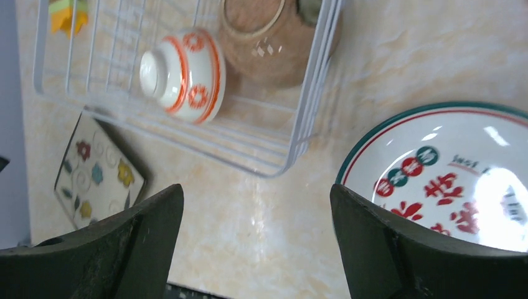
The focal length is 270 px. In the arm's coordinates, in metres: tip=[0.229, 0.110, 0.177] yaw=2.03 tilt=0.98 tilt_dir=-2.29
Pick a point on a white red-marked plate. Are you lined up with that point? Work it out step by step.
White red-marked plate: at (437, 164)
Spot straight below the gripper: (334, 171)
Error right in the image ≈ 0.097 m
Error up in the image ≈ 0.010 m
Image right, in the arm's axes = (cos(yaw), sin(yaw)) = (cos(2.03), sin(2.03)) = (-0.443, 0.896)
Image up, in the arm's axes = (-sin(yaw), cos(yaw)) = (-0.896, -0.443)
Move = error right × image right + error up × image up = 0.097 × (-0.443, 0.896) + 0.010 × (-0.896, -0.443) = (-0.052, 0.082) m
Goal = tip + move = (0.229, 0.110) + (-0.052, 0.082) = (0.177, 0.192) m
Distance to move = √((-0.052)² + 0.082²) = 0.097 m
Lined up (within 0.02 m)? 0.097 ≥ 0.02, so no
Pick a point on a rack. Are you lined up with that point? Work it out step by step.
Rack: at (257, 135)
Spot straight below the gripper: (334, 171)
Error right in the image ≈ -0.096 m
Error up in the image ≈ 0.042 m
Image right, in the arm's axes = (cos(yaw), sin(yaw)) = (cos(2.03), sin(2.03)) = (-0.443, 0.896)
Image up, in the arm's axes = (-sin(yaw), cos(yaw)) = (-0.896, -0.443)
Move = error right × image right + error up × image up = -0.096 × (-0.443, 0.896) + 0.042 × (-0.896, -0.443) = (0.005, -0.105) m
Goal = tip + move = (0.229, 0.110) + (0.005, -0.105) = (0.234, 0.005) m
Distance to move = √(0.005² + (-0.105)²) = 0.105 m
Lined up (within 0.02 m)? 0.105 ≥ 0.02, so no
